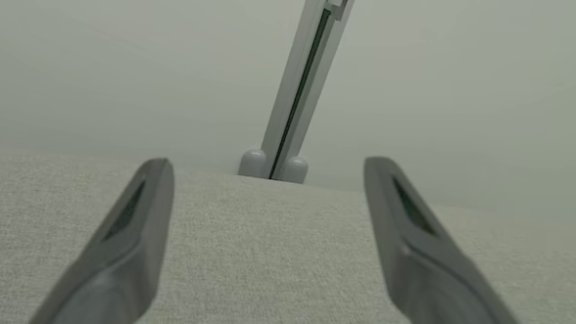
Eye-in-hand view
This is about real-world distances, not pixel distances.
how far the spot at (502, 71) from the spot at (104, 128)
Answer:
approx. 63.0 cm
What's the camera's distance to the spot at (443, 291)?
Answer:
approx. 7.3 cm
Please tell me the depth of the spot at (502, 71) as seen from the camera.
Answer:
approx. 77.7 cm
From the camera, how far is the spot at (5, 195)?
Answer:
approx. 30.8 cm
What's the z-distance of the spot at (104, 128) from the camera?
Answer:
approx. 68.4 cm
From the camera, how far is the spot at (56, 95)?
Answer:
approx. 64.6 cm
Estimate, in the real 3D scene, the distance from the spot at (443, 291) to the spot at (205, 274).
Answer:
approx. 23.3 cm
